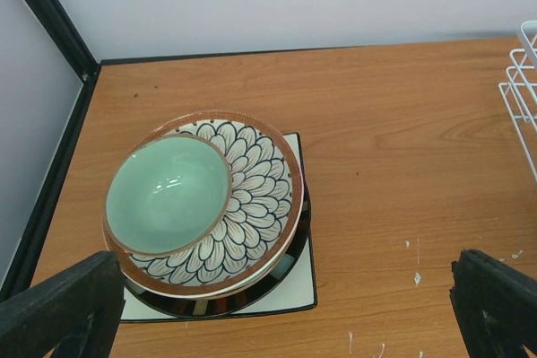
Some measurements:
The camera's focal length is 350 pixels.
the flower-patterned round plate located at (x=255, y=230) left or right of hand	Left
the pale mint-green bowl located at (x=169, y=191) horizontal offset from tool tip	Left: 0.120 m
the pale mint-green bowl located at (x=169, y=191) distance from viewpoint	0.363 m
